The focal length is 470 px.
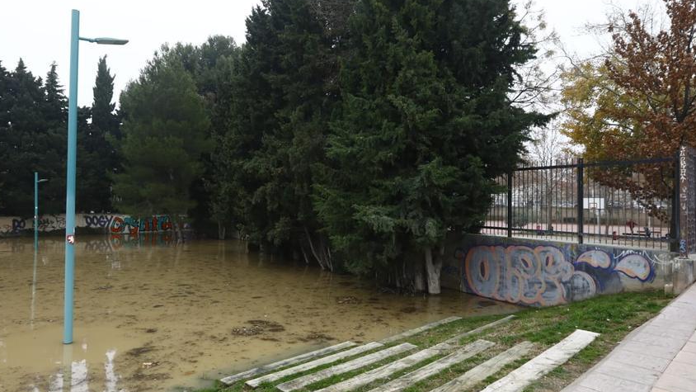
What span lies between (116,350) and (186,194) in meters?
23.4

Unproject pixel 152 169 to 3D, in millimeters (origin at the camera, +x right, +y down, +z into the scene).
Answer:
(-12455, -1690, 29404)

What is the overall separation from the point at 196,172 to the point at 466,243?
21556 mm

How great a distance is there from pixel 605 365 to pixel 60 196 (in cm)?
4034

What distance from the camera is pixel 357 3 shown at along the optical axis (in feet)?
48.2

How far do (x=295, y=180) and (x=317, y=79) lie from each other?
13.5ft

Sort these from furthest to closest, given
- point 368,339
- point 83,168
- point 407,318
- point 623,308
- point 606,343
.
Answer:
point 83,168 > point 407,318 > point 368,339 > point 623,308 > point 606,343

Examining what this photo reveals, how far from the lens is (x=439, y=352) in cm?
653

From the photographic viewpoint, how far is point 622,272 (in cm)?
977

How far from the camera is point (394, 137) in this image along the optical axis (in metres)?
12.0

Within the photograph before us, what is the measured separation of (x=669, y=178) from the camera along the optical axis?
11.0 meters

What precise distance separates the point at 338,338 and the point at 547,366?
17.3 ft

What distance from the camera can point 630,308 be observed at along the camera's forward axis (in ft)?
25.2

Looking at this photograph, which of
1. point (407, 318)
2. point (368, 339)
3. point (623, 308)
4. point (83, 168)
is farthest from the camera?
point (83, 168)

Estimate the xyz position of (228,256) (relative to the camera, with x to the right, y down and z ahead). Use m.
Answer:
(-6.26, 3.11, 24.20)

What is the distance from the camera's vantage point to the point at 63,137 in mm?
35842

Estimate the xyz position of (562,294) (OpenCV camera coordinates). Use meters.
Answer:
(4.89, 2.24, 10.99)

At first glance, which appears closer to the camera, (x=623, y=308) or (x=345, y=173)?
(x=623, y=308)

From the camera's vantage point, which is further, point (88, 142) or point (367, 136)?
point (88, 142)

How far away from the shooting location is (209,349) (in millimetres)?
8794

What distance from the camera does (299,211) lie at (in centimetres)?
1772

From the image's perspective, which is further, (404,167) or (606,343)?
(404,167)

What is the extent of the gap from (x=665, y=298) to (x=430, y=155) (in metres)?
5.88
